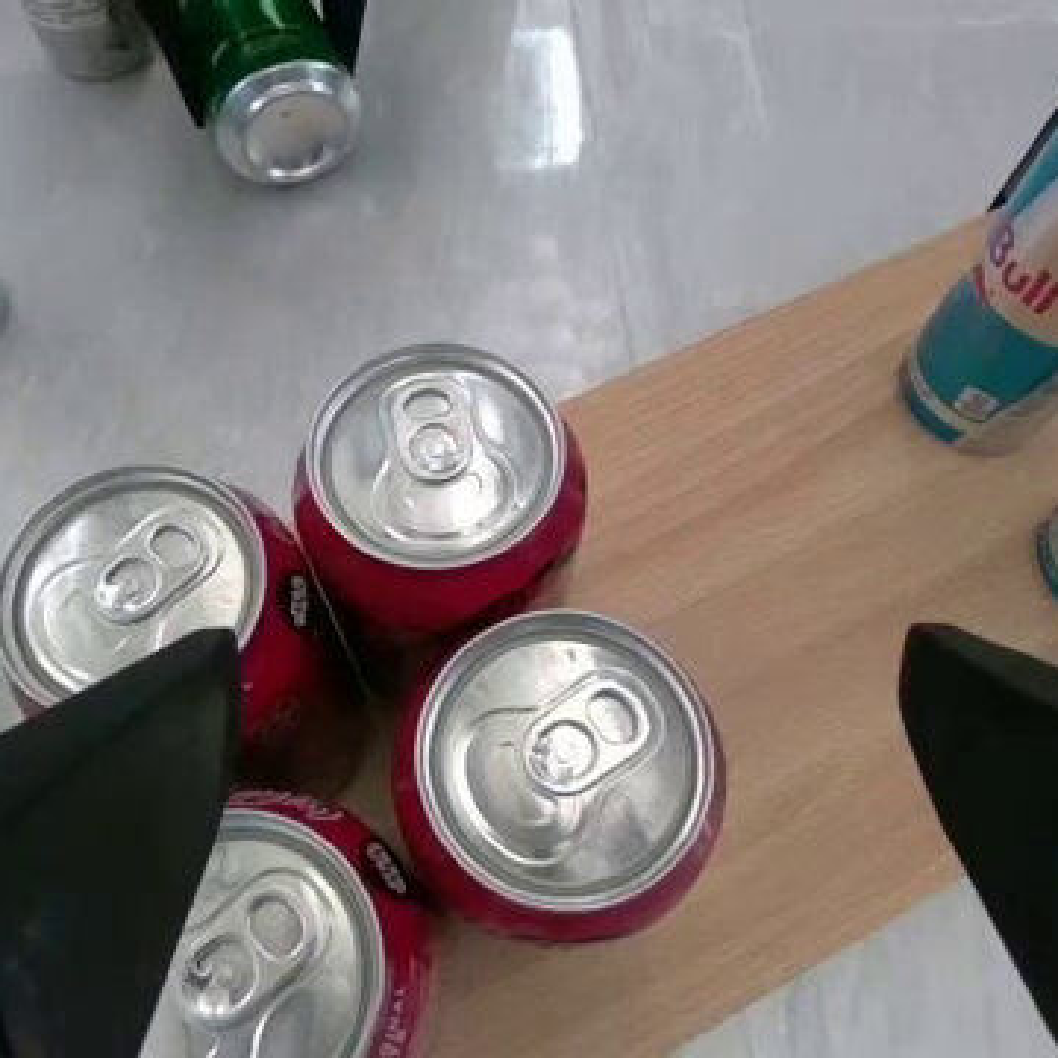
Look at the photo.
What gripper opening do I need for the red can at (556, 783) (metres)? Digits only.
0.062

